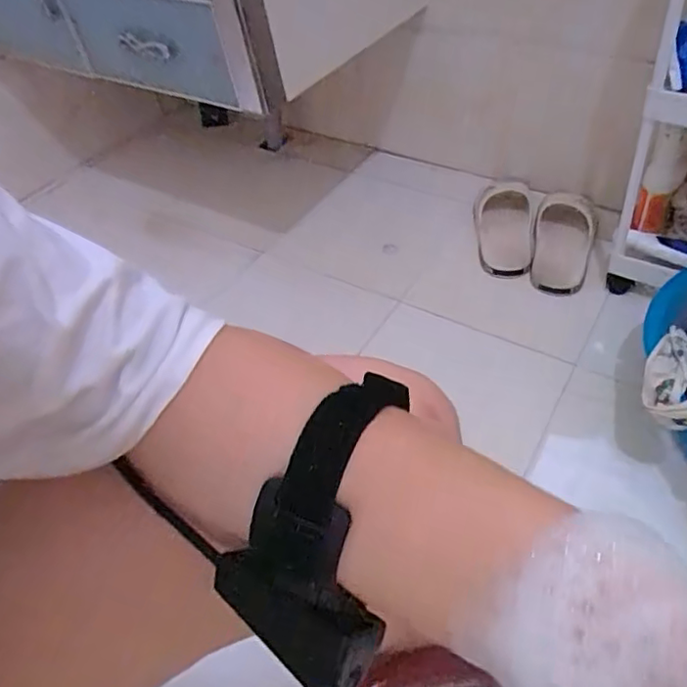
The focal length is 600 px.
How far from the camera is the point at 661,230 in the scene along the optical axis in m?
0.891

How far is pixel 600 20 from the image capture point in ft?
2.678

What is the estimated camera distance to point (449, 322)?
966 millimetres

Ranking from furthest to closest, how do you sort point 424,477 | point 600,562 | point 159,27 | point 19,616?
point 159,27, point 19,616, point 424,477, point 600,562

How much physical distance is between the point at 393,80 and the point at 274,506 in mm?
1104

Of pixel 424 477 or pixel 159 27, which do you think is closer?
pixel 424 477

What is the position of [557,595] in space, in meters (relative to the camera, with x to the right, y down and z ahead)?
(0.063, 0.073, 0.177)

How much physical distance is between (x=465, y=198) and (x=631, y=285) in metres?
0.360

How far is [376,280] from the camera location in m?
1.090

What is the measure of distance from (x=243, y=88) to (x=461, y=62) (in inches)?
17.78

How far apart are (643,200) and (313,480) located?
85.1cm

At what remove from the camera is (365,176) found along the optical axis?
1.235 meters

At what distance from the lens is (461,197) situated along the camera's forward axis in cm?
110.7

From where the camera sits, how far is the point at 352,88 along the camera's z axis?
48.46 inches

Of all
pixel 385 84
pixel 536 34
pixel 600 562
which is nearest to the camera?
pixel 600 562

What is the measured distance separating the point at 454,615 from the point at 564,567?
0.131ft

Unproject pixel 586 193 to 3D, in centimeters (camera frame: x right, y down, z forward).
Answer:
(44.8, -27.6, 104.2)

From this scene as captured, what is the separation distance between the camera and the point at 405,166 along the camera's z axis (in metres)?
1.196

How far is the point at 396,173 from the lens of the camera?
3.935ft

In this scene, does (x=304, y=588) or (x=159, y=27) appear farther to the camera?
(x=159, y=27)

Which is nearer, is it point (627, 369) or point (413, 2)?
point (627, 369)

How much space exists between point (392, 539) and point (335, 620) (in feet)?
0.184

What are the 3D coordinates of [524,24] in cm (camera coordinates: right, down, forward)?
(28.7, -50.6, 88.3)
